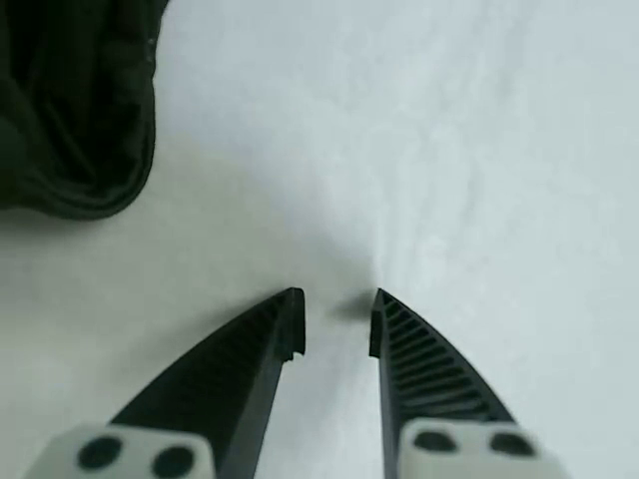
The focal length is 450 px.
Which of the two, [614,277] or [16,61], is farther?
[614,277]

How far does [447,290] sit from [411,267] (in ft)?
0.044

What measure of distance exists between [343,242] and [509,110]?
0.185ft

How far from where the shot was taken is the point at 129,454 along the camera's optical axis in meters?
0.068

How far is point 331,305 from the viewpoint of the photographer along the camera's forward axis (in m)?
0.126

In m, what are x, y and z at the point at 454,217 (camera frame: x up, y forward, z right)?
(0.004, 0.126, 0.039)

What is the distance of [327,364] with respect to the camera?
128 millimetres

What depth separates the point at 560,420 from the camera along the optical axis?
143mm

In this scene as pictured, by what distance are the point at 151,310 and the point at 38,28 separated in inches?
2.81

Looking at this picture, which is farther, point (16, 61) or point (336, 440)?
point (336, 440)

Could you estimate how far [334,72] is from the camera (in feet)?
0.375

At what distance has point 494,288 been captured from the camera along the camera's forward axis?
0.435 ft

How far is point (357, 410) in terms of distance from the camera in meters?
0.132

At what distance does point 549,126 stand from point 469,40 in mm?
32

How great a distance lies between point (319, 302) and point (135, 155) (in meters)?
0.061

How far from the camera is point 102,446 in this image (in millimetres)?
70

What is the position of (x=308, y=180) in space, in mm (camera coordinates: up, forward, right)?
(14, 118, -2)

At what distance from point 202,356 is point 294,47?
0.250 feet

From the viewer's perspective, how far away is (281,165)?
11.7 cm

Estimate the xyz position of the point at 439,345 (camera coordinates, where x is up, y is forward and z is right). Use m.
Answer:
(-0.025, 0.101, 0.028)
